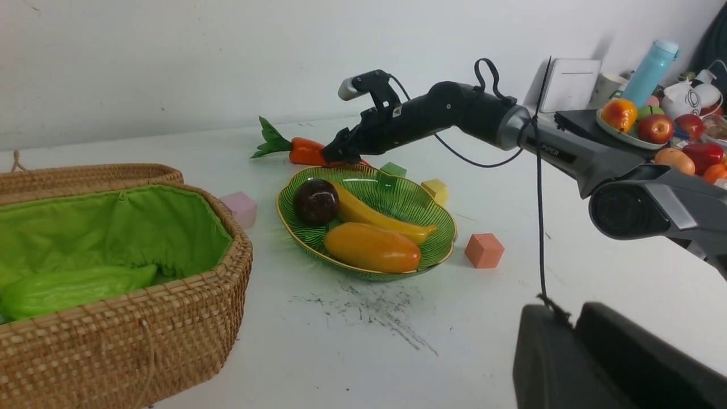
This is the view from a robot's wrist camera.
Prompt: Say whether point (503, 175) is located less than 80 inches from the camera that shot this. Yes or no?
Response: Yes.

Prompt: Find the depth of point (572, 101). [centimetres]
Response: Roughly 145.4 centimetres from the viewpoint.

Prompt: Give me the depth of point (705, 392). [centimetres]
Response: Close to 8.4 centimetres.

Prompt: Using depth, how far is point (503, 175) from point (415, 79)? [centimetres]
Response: It's about 28.1 centimetres.

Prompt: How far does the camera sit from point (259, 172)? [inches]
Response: Roughly 31.4 inches from the viewpoint.

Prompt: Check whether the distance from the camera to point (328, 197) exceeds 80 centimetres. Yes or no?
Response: No.

